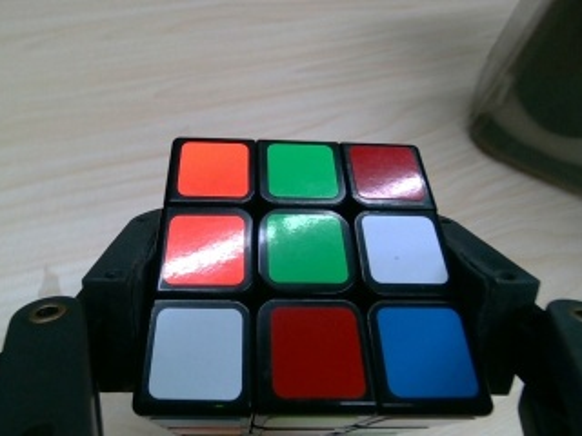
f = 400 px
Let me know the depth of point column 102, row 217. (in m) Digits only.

0.188

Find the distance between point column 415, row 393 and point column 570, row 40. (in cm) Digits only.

20.8

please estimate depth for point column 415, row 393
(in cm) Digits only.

6.7

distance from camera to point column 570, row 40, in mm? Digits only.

201

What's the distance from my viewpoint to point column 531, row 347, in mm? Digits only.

70

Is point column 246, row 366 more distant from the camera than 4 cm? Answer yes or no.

Yes.

